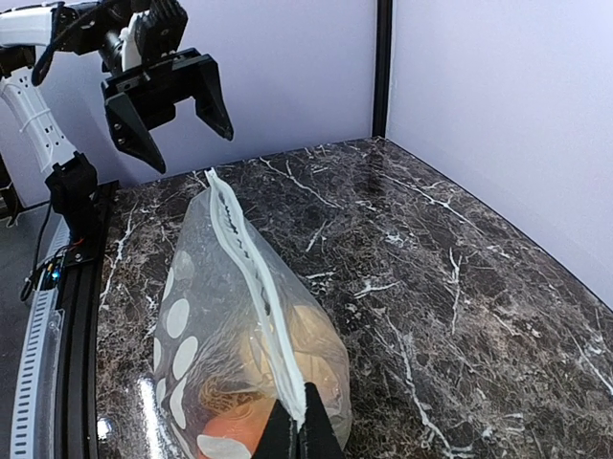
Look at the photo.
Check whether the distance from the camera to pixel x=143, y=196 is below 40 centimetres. nope
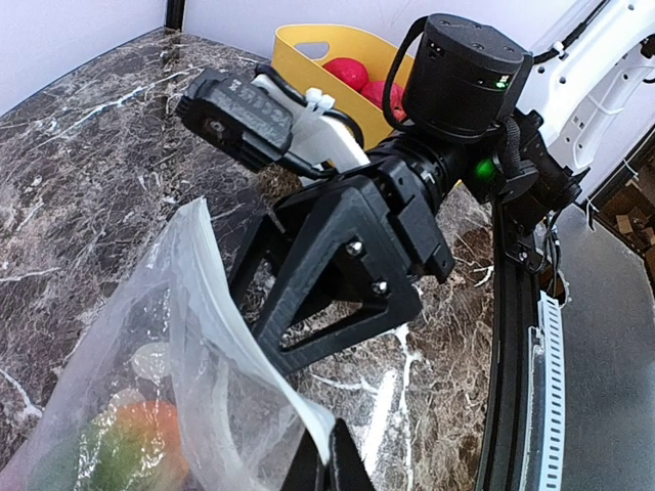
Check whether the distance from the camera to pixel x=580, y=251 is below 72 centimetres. yep
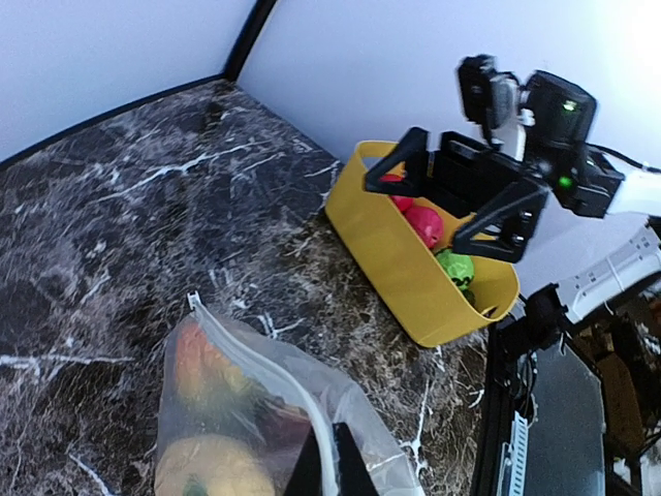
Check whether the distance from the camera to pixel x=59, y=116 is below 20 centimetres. nope
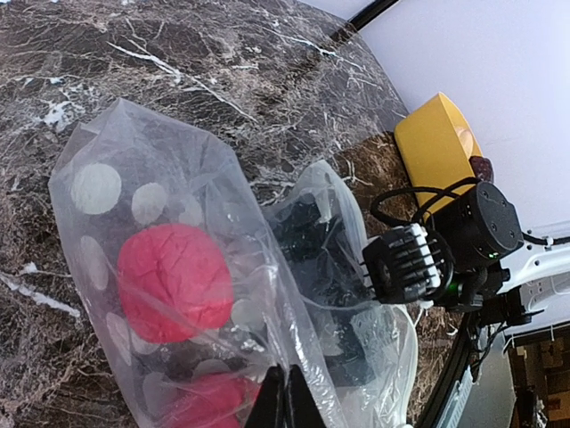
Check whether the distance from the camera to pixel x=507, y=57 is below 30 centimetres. nope
